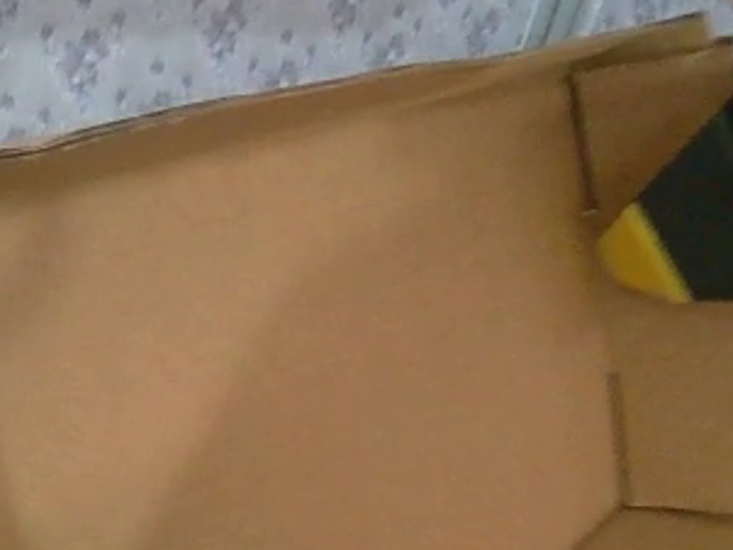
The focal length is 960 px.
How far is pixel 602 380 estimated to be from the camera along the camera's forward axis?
34.5cm

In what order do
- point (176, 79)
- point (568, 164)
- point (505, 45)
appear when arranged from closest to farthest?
point (568, 164)
point (176, 79)
point (505, 45)

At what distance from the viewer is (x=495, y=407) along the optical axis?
0.30 metres

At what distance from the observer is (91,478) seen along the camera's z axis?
18.4cm

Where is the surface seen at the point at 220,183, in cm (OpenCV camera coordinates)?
(-3.3, -2.0, 21.0)

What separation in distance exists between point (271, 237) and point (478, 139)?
8.9cm

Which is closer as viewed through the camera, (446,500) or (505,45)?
(446,500)

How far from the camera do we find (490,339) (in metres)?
0.29

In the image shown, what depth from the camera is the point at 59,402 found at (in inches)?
7.01

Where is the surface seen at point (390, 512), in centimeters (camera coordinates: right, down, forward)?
(0.6, 6.3, 25.6)

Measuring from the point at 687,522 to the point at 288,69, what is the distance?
0.53 meters

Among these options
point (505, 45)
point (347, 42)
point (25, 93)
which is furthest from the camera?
point (505, 45)

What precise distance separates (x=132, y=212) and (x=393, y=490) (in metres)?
0.11

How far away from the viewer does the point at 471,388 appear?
286 mm

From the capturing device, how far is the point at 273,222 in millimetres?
223

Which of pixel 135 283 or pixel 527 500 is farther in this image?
pixel 527 500

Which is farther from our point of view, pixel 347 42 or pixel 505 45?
pixel 505 45

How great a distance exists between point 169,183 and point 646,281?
0.584 ft

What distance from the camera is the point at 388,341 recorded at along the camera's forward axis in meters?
0.26

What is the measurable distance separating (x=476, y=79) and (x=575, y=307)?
99 mm

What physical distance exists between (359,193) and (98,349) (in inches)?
3.46

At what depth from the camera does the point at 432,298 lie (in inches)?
10.73

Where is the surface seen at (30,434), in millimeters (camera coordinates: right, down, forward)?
(-63, 30, 173)
